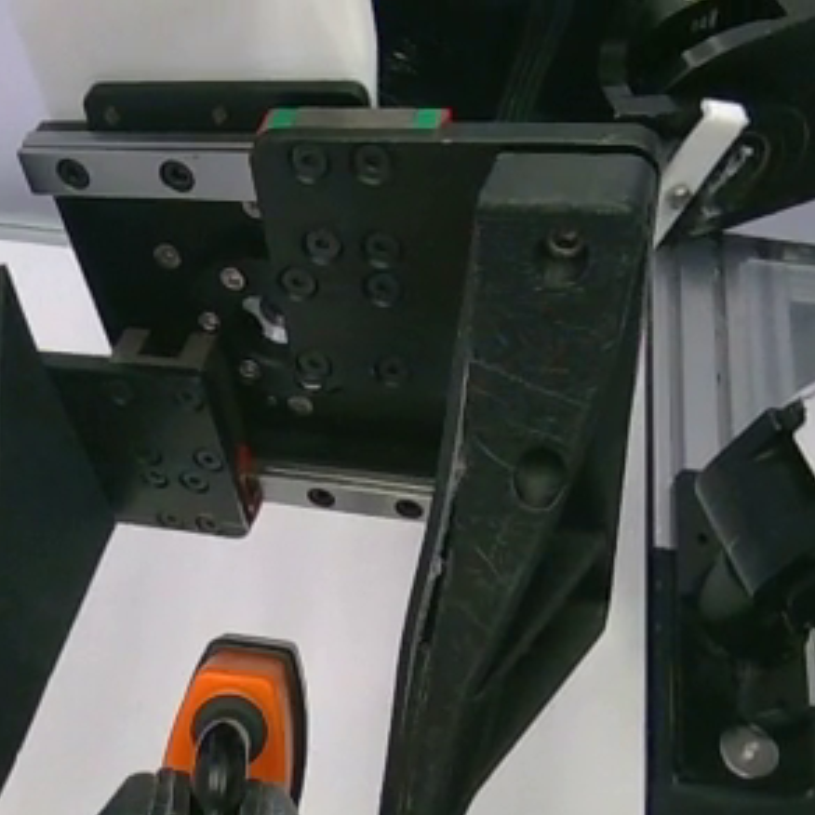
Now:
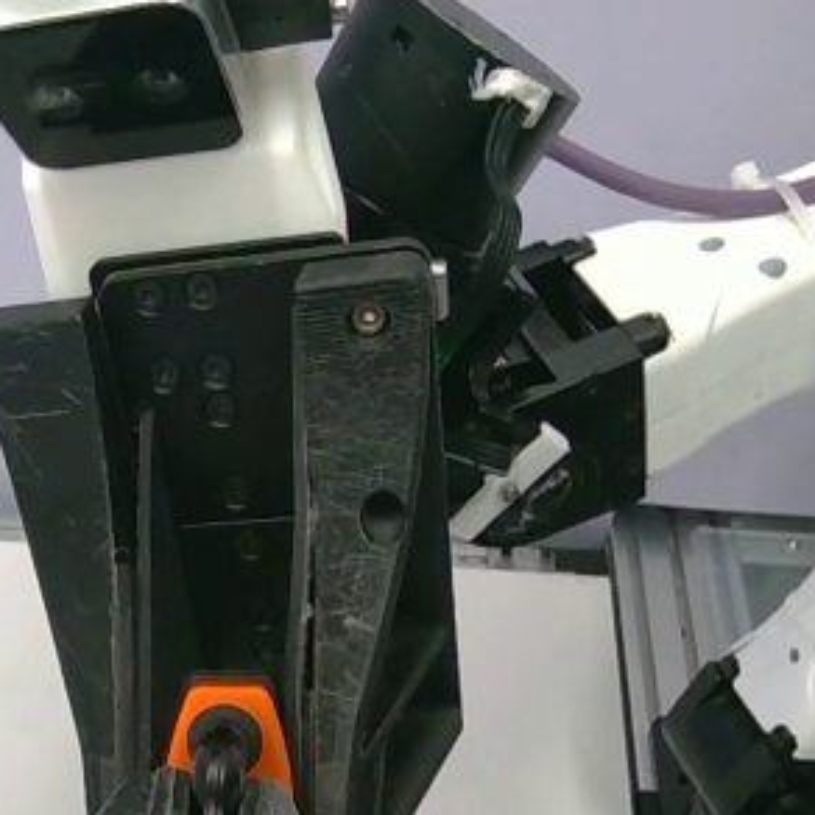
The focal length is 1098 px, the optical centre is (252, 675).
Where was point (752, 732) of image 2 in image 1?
[808, 490]
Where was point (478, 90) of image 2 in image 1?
out of view
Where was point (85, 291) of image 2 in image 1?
moved
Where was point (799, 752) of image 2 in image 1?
out of view
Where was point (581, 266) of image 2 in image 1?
out of view
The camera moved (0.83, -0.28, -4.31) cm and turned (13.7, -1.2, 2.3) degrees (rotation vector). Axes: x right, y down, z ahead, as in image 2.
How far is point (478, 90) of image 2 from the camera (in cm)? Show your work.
Match in image 1: out of view, so can't triangulate
Depth by eye ≈ 22.9 cm
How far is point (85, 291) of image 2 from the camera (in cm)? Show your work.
Match in image 1: it moved, so can't triangulate
Depth by eye ≈ 20.5 cm
